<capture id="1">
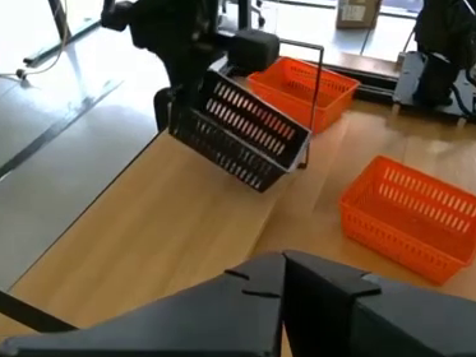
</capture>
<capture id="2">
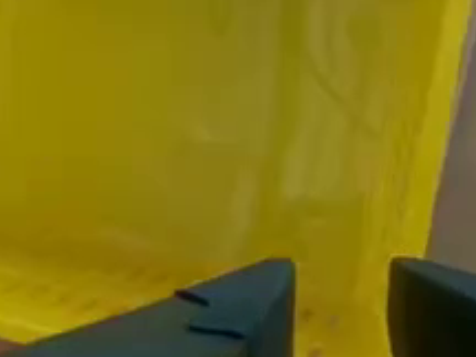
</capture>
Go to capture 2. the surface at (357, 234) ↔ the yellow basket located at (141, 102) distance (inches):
3.1
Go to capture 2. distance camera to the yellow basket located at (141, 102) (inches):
9.0
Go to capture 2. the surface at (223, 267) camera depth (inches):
8.8
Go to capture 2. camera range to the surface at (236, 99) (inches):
8.8
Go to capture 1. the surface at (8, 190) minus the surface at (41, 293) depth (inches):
55.1
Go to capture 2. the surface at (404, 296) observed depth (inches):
4.0
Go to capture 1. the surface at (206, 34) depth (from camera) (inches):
16.7
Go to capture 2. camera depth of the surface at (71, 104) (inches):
9.3
